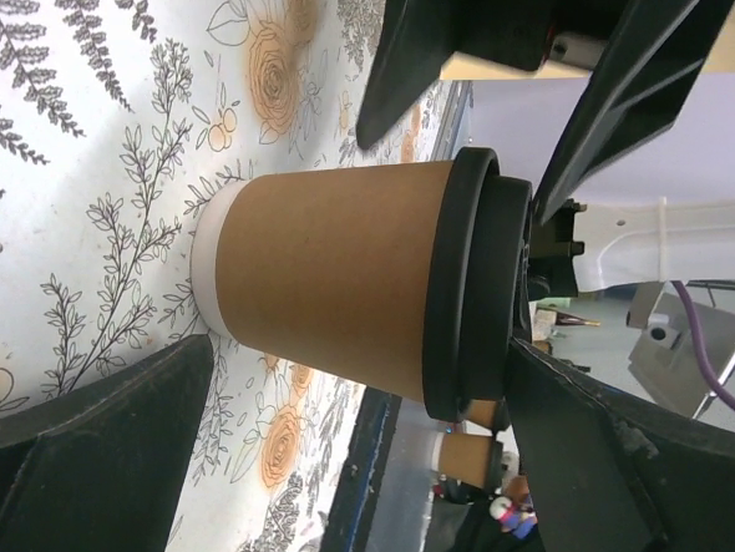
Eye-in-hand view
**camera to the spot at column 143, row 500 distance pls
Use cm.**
about 10.1 centimetres

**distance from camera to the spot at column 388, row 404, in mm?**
about 440 millimetres

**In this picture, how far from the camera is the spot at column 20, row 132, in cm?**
about 10.5 centimetres

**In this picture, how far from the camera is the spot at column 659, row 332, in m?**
about 0.913 metres

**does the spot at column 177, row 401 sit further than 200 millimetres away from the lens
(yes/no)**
no

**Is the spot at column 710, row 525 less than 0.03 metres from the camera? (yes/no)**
no

